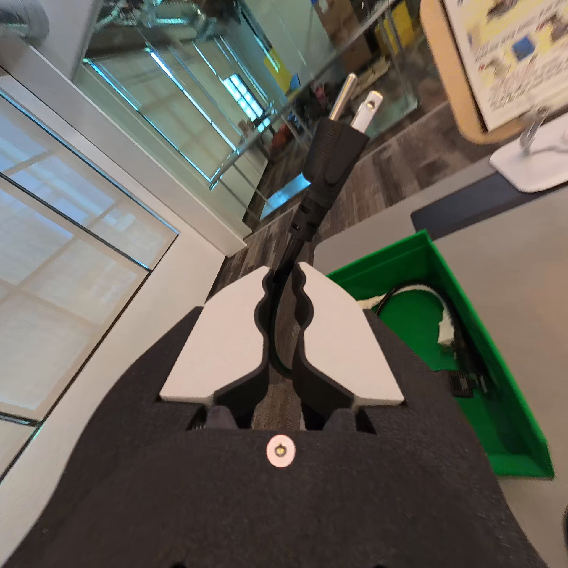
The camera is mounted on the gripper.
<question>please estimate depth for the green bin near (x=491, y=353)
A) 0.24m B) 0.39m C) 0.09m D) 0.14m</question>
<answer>A</answer>
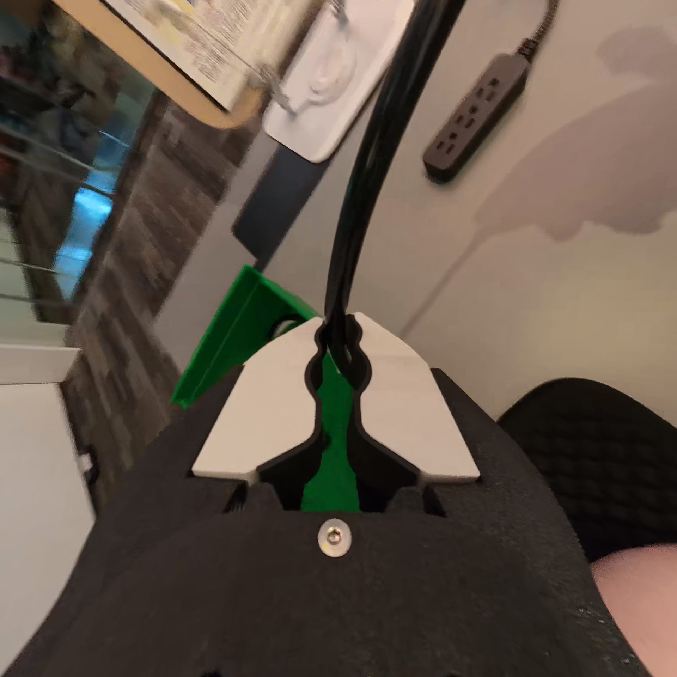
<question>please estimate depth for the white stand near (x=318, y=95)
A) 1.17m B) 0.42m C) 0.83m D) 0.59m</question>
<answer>B</answer>
